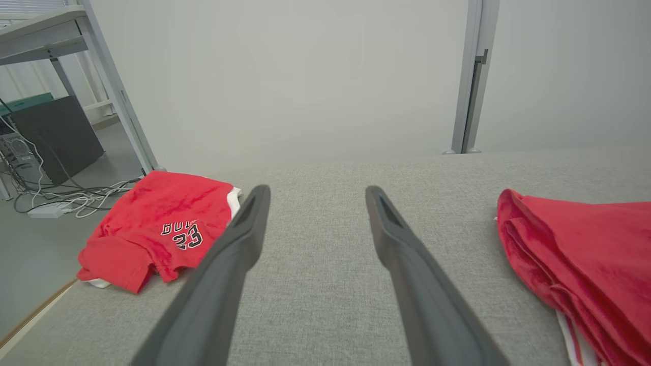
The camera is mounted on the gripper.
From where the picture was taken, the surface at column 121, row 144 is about 76.1 in away.
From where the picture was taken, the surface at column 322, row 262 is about 9.8 in away.
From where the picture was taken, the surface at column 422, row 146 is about 28.6 in away.
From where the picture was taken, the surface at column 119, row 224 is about 14.2 in away.
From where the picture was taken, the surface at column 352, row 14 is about 23.0 in away.
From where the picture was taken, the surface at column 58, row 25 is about 29.9 in away.
